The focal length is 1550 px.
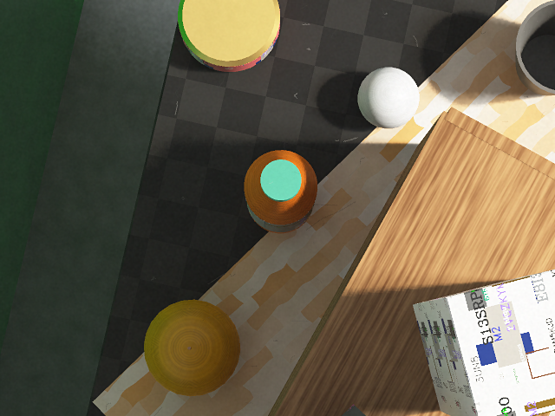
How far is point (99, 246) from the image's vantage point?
6.641 feet

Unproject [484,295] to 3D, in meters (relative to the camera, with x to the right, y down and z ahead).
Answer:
(0.116, 0.050, 0.870)

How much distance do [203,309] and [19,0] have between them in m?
0.558

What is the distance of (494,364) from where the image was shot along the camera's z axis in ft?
2.845

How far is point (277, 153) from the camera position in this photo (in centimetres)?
117.6

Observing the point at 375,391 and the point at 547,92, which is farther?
the point at 547,92

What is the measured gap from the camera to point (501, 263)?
108.6cm

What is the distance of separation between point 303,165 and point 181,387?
0.685 feet

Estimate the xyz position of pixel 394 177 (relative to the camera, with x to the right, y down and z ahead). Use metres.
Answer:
(0.098, -0.026, 1.303)

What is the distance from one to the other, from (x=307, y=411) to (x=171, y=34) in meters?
1.051

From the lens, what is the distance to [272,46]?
1300mm

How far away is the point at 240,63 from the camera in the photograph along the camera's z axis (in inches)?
50.34

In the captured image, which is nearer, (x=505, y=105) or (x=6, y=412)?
(x=505, y=105)

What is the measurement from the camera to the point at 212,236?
129.9 cm

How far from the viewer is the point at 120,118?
2038mm

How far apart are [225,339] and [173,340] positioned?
0.042m

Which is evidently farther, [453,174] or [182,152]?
[182,152]

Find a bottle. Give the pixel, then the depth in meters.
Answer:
[280,191], 1.131 meters
